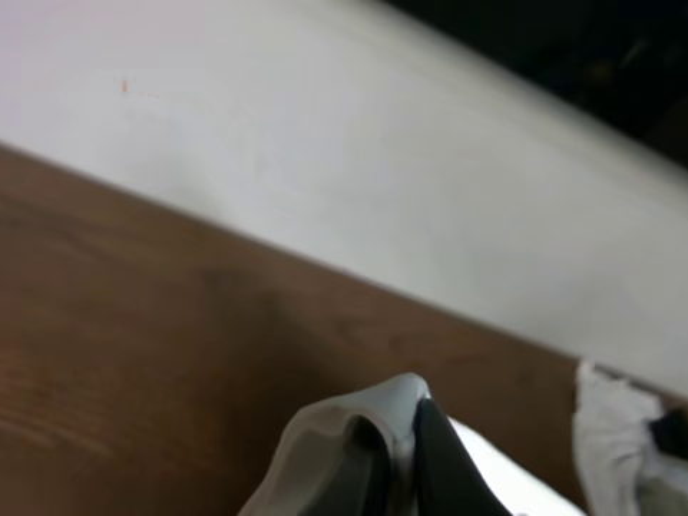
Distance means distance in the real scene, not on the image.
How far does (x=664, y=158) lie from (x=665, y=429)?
1.740ft

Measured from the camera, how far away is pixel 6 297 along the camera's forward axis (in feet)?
1.827

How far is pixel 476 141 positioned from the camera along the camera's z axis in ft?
1.904

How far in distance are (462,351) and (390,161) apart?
346 millimetres

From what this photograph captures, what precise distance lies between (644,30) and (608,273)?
0.362 meters

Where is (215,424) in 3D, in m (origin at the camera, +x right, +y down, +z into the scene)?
(-0.145, 0.191, 0.548)

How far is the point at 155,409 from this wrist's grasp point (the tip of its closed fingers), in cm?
50.9

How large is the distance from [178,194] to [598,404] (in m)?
0.784

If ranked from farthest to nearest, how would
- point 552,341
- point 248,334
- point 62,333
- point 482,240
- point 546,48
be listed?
point 552,341 → point 482,240 → point 248,334 → point 62,333 → point 546,48

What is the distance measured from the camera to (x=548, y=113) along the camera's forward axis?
1.775 feet

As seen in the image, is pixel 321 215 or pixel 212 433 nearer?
pixel 212 433

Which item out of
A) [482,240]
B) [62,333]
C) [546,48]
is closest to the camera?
[546,48]

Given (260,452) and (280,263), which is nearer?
(260,452)

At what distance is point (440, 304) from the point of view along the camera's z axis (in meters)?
0.810

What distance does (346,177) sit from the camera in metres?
0.650

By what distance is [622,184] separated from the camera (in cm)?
58.7

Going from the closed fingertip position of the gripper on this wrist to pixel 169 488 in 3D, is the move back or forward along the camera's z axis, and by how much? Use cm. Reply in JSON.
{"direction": "forward", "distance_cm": 39.7}

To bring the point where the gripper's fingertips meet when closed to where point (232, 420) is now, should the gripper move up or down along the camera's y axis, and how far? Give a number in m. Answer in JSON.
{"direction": "down", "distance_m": 0.156}

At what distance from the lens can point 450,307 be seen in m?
0.813

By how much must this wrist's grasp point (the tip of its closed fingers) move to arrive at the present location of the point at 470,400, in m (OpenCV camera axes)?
(0.188, 0.187, 0.608)

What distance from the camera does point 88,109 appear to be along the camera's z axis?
2.098ft

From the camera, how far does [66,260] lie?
612 mm

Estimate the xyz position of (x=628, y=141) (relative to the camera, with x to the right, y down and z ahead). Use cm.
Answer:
(35.7, -14.7, 54.8)

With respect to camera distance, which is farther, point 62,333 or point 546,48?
point 62,333

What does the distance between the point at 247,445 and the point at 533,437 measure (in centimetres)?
44.2

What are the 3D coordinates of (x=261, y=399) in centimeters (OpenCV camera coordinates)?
(-10.0, 17.4, 58.7)

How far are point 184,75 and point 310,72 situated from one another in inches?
6.12
